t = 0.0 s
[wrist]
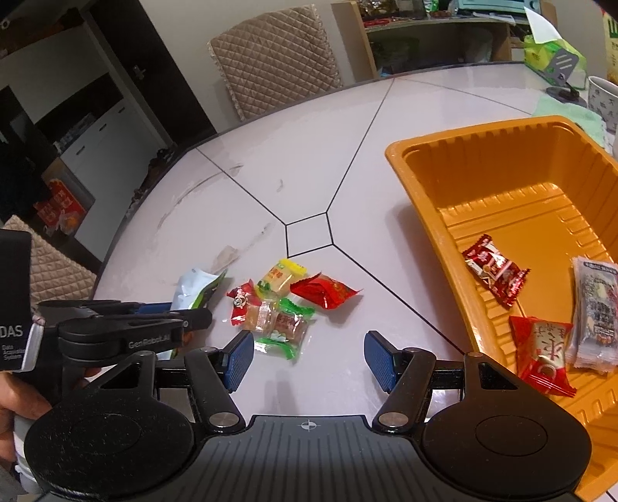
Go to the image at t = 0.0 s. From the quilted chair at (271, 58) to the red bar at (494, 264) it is 107.5 cm.
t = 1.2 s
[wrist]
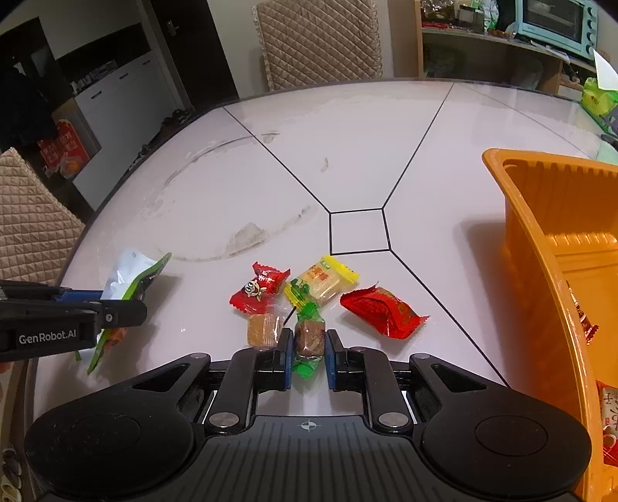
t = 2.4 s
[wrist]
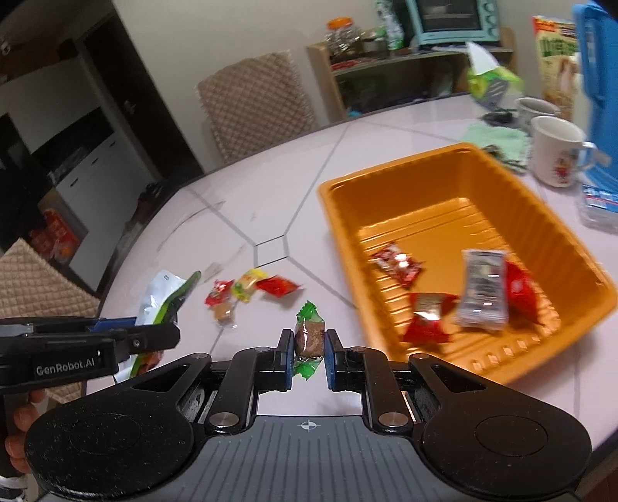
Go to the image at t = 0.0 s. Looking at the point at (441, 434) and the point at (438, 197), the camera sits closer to the point at (441, 434).
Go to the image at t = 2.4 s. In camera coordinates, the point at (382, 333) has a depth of 19.4 cm.
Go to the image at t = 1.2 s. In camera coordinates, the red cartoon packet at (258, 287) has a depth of 18.8 cm.
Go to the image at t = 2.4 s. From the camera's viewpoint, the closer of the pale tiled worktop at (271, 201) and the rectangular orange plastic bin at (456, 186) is the rectangular orange plastic bin.
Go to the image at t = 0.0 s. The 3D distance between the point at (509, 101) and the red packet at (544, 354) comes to 41.5 cm.
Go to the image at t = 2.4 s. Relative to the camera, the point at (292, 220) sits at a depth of 42.1 cm.
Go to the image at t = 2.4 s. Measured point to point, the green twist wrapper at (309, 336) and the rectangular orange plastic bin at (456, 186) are 30.9 cm apart.
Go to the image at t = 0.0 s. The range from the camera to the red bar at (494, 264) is 17.8 cm.
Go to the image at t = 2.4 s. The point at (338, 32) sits 90.6 cm from the camera.
